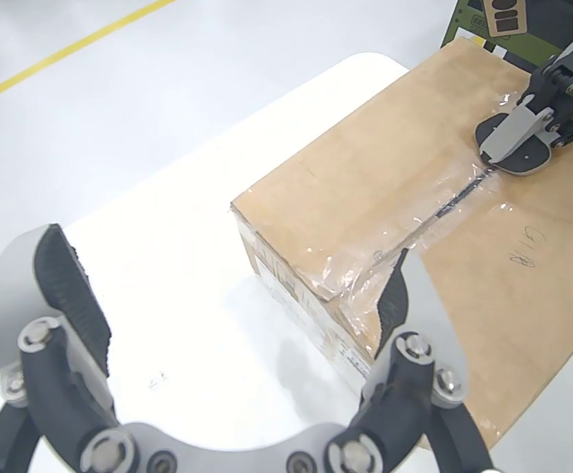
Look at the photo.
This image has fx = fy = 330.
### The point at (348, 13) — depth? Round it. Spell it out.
one hundred seventy-two centimetres

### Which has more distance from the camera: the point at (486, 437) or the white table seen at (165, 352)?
the white table seen at (165, 352)

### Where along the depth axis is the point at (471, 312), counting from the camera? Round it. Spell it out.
twenty-four centimetres

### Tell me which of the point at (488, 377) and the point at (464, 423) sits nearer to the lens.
the point at (464, 423)

